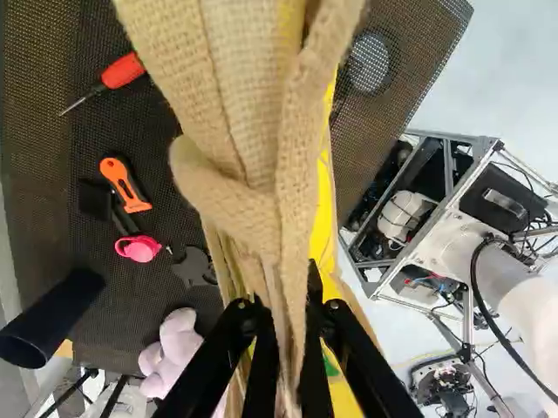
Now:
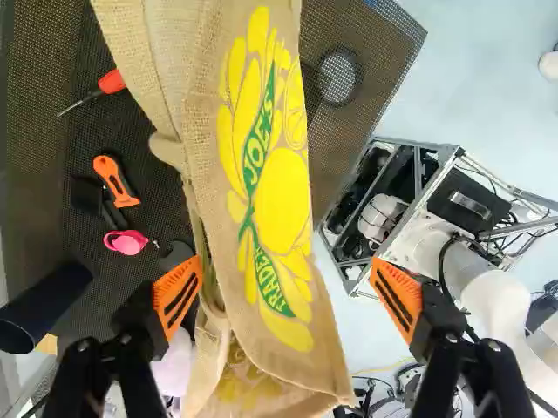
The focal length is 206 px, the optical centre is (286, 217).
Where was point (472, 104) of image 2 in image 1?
[501, 90]
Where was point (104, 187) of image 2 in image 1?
[112, 191]
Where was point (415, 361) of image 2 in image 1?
[428, 359]
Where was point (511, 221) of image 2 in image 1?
[545, 220]
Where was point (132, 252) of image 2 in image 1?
[144, 259]
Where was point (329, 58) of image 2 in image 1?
[362, 41]
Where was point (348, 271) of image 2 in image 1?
[367, 272]
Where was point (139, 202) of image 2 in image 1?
[150, 207]
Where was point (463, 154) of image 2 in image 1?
[502, 148]
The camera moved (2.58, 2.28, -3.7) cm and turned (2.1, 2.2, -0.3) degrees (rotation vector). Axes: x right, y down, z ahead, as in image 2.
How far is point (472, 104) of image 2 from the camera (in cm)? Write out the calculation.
Same point in image 1: (501, 90)
Lens distortion: too large to triangulate
Depth by eye ≈ 100.8 cm
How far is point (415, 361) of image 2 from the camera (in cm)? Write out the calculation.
Same point in image 1: (428, 359)
Lens distortion: small
Without the rotation = (428, 359) rotated by (-2.1, -2.2, 0.3) degrees = (419, 367)
Parallax in y = 367 - 361 = 6 px, too small to triangulate
Depth by eye ≈ 184.3 cm
